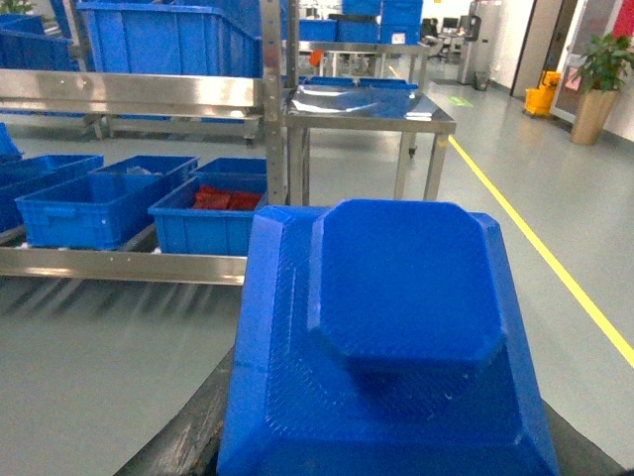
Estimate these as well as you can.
(1) Compute the norm of the vector from point column 375, row 217 to point column 274, row 23. Measure in mm.
Solution: 1159mm
(2) Looking at this photo, what's the depth of point column 231, row 385 (mm)?
Solution: 66mm
(3) Which is closest to the camera between point column 274, row 23 and point column 167, row 185?
Solution: point column 274, row 23
(4) Between point column 69, row 170 and point column 375, row 217, which is further from where the shot was taken?
Solution: point column 69, row 170
(5) Distance between point column 167, row 185 and point column 69, row 170 please
Measure in mm.
Solution: 471mm
